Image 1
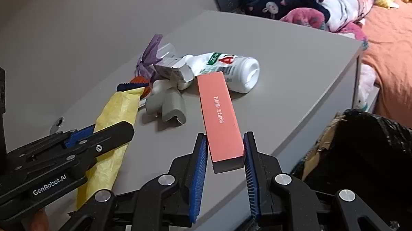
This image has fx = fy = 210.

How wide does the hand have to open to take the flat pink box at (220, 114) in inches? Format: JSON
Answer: {"result_in": 0.7}
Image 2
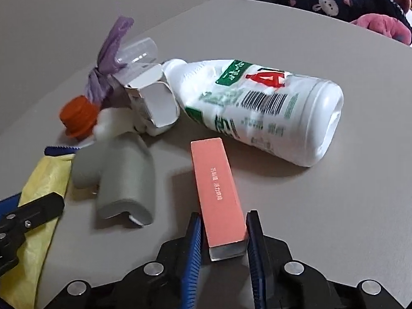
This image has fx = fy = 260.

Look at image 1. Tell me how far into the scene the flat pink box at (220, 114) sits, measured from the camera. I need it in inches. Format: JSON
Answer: {"result_in": 4.9}
